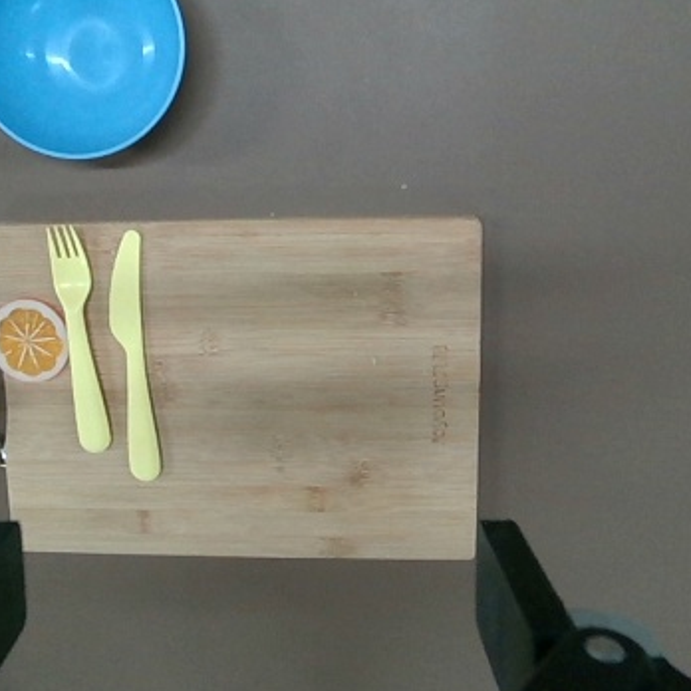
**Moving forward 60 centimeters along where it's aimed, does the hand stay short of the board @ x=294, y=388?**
No

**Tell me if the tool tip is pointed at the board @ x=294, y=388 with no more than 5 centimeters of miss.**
No

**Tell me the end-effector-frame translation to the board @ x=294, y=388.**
Right 0.6 centimeters, down 6.4 centimeters, forward 35.1 centimeters

